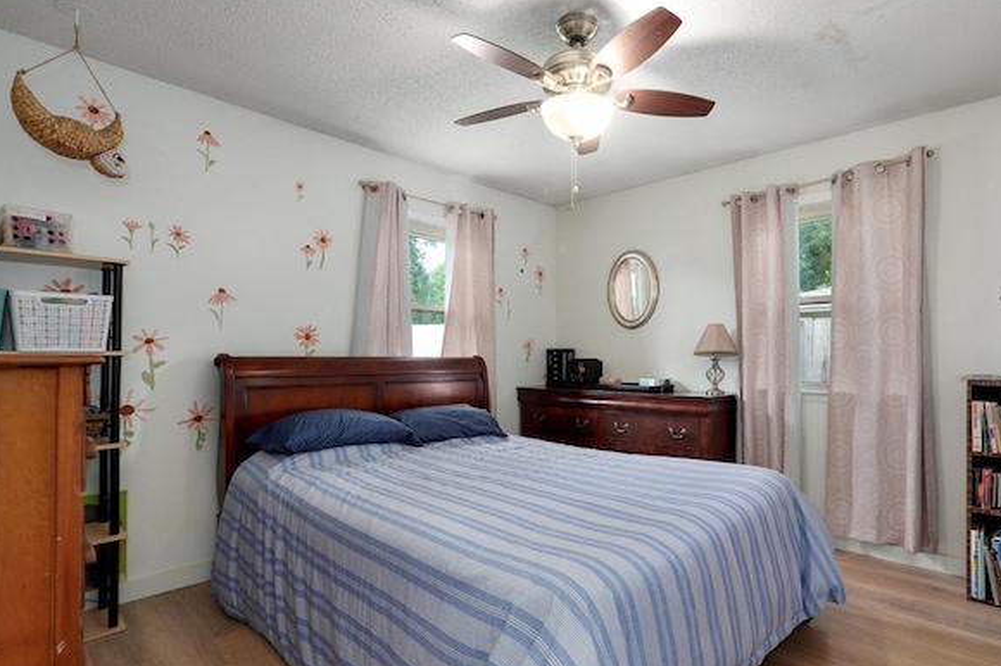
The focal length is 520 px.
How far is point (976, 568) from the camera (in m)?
2.54
